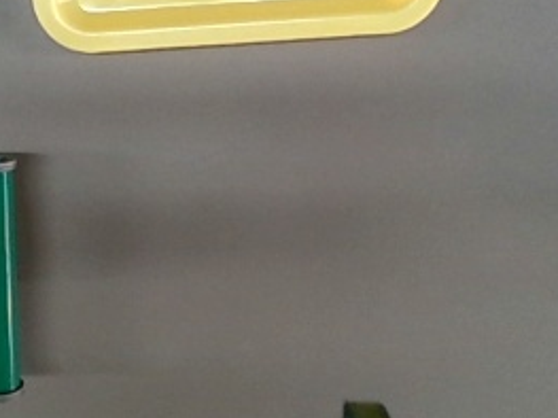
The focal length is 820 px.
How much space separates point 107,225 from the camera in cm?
57.4

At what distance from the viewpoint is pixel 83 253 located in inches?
22.77

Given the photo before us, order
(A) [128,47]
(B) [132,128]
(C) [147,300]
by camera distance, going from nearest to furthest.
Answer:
(A) [128,47], (B) [132,128], (C) [147,300]

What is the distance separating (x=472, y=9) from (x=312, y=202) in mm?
169

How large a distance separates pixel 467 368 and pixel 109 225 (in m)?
0.28

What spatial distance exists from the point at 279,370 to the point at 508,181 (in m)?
0.21

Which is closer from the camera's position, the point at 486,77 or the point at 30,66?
the point at 30,66

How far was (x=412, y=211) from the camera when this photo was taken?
1.960 feet

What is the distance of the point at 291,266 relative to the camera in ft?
1.97

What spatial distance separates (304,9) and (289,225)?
0.15m

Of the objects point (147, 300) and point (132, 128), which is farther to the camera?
point (147, 300)

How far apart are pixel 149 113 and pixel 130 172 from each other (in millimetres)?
44

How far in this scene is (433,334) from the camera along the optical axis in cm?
62.7

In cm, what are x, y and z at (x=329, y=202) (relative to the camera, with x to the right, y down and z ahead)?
(3.4, -0.5, 58.8)

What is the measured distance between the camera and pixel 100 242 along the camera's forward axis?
0.58 metres

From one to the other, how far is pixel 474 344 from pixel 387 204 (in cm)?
12.6

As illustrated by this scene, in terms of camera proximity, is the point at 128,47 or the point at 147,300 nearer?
the point at 128,47

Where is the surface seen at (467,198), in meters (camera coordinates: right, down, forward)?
(0.130, -0.009, 0.599)

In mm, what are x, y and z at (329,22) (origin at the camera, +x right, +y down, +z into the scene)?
(32, -120, 529)

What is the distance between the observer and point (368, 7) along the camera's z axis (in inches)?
21.25

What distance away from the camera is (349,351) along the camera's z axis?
62.4cm

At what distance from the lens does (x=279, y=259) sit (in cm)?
59.6

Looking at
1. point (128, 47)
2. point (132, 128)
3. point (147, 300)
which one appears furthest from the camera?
point (147, 300)
